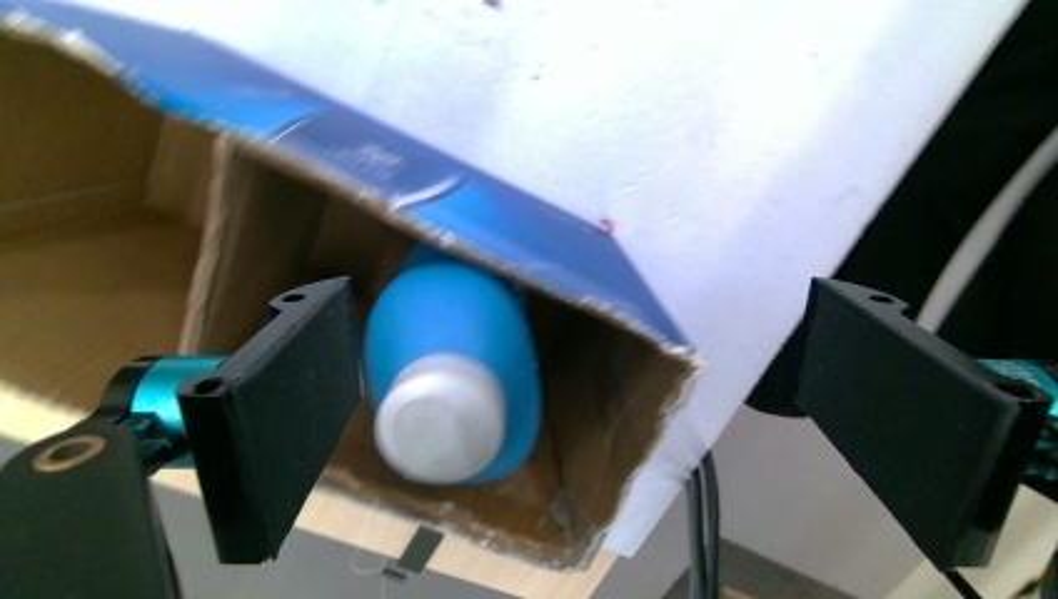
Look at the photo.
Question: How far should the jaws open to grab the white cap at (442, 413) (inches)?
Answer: About 1.3 inches.

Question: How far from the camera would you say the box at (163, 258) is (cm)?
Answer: About 26.9 centimetres.

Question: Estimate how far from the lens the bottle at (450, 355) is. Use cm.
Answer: About 14.6 centimetres.

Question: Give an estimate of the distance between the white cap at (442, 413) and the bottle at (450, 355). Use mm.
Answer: About 17 millimetres.

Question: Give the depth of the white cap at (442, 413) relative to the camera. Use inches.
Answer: About 5.4 inches.

